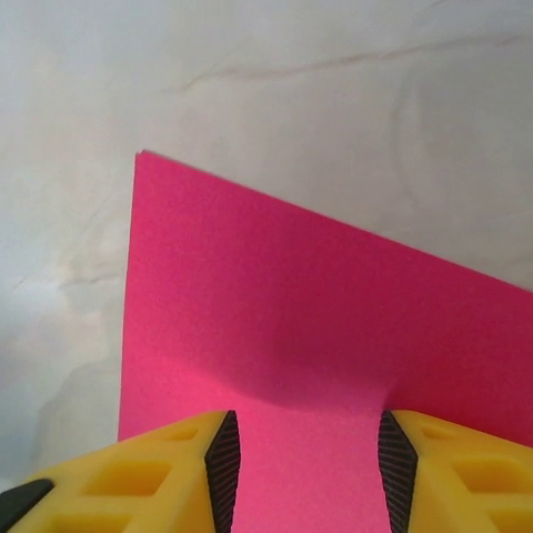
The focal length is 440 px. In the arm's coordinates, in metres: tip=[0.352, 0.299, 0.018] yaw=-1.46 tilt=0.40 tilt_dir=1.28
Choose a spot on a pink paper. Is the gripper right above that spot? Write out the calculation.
Pink paper: at (271, 311)
Going straight down, the gripper lands at: (319, 415)
Gap right in the picture ~ -0.010 m
Gap up in the picture ~ 0.024 m
Picture right, in the arm's axes = (cos(yaw), sin(yaw)) = (cos(-1.46), sin(-1.46)) = (0.111, -0.994)
Picture up, in the arm's axes = (-sin(yaw), cos(yaw)) = (0.994, 0.111)
Move = gap right * picture right + gap up * picture up = -0.010 * (0.111, -0.994) + 0.024 * (0.994, 0.111) = (0.023, 0.013) m
Target = tip + move = (0.352, 0.299) + (0.023, 0.013) = (0.375, 0.312) m
Length of the move = sqrt(0.023**2 + 0.013**2) = 0.026 m
Lined up (within 0.02 m)? 0.026 >= 0.02, so no
